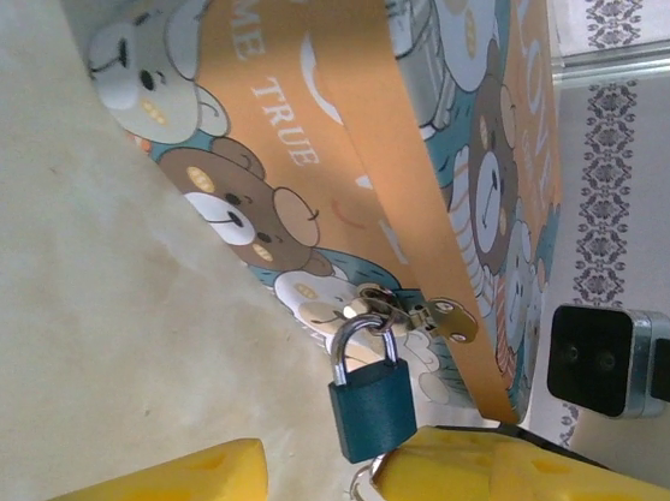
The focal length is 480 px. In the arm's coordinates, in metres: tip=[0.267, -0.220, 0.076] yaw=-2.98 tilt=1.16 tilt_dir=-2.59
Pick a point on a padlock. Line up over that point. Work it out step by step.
Padlock: pixel (373, 406)
Spot straight below the gripper: (156, 414)
Offset right in the picture ≈ 0.036 m
Offset up in the picture ≈ -0.002 m
Picture right, in the arm's axes = (cos(yaw), sin(yaw)) = (cos(-2.98), sin(-2.98)) = (-0.987, -0.161)
Picture up, in the arm's axes = (-sin(yaw), cos(yaw)) = (0.161, -0.987)
Move = offset right · picture right + offset up · picture up = 0.036 · (-0.987, -0.161) + (-0.002) · (0.161, -0.987) = (-0.036, -0.004) m
New position = tip + move = (0.267, -0.220) + (-0.036, -0.004) = (0.231, -0.224) m
Distance to move = √((-0.036)² + (-0.004)²) = 0.036 m
Lined up already (within 0.02 m)? 0.036 ≥ 0.02, so no
